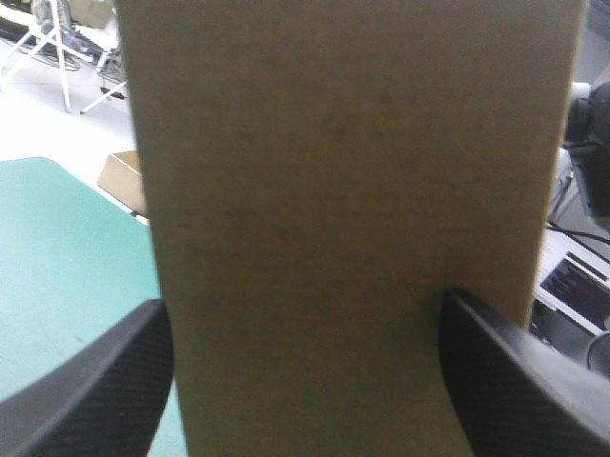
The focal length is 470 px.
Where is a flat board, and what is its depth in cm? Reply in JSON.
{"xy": [353, 209], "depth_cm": 11.2}
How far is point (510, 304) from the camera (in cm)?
12.0
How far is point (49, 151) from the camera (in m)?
2.879
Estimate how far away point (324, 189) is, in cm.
11.0
